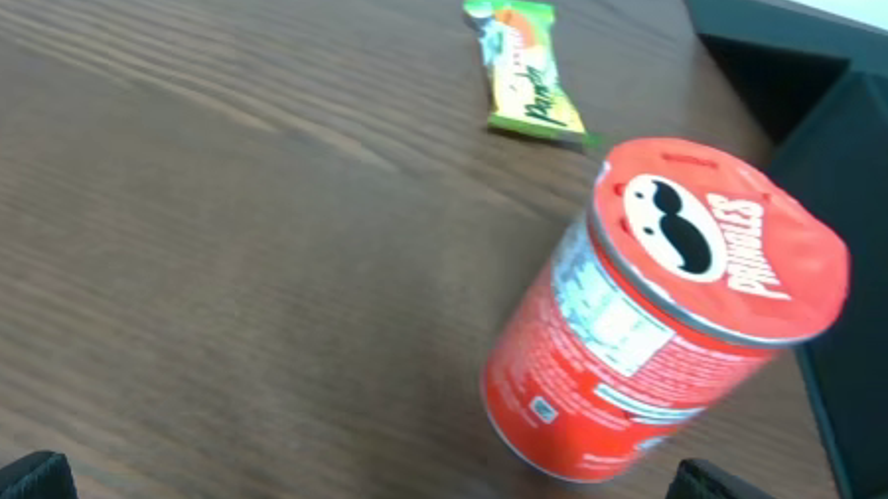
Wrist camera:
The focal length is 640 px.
[request] Which lies at a shorter distance from the camera: the green Pandan wafer packet or the can?
[reply] the can
[request] Along its longest axis, how long is the can? A rough figure will do.
[reply] Roughly 0.12 m.
